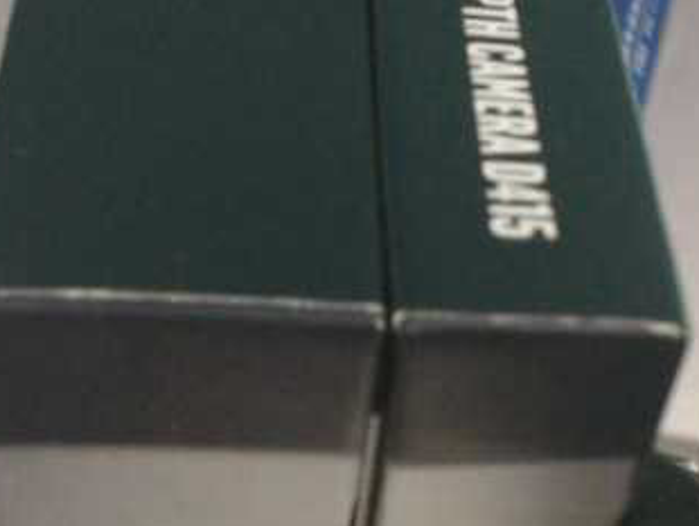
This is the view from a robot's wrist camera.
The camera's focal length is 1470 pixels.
Input: How big is the depth gap between the spot at x=688, y=174 and the spot at x=512, y=145? Use cm. No need to be exact.
Output: 18 cm
Input: What's the 3D distance the spot at x=512, y=145 to the spot at x=438, y=323? Use cm. No need to be exact.
Output: 2 cm
Input: How much farther than the spot at x=564, y=423 is the spot at x=673, y=156 from the camera? Use cm. No need to be exact.
Output: 19 cm
Input: Depth estimate for the spot at x=438, y=323, please. Use cm. No need to be exact.
Output: 9 cm
